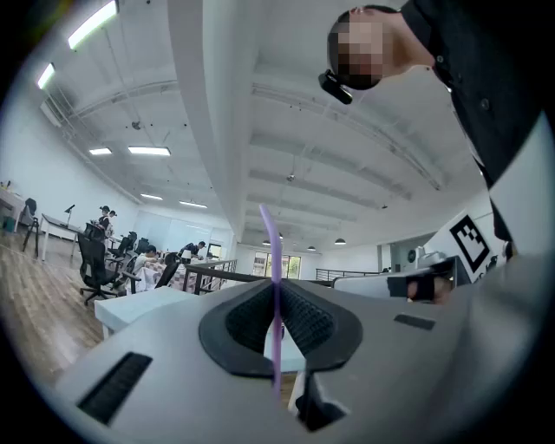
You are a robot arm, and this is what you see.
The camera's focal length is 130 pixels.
Measured from the camera, the closer of the surface at (x=322, y=264) and the surface at (x=387, y=221) is the surface at (x=387, y=221).
Measured from the camera, the closer of the surface at (x=173, y=192) and the surface at (x=355, y=252) is the surface at (x=173, y=192).
Measured from the camera, the closer of the surface at (x=200, y=224) and the surface at (x=374, y=129) is the surface at (x=374, y=129).
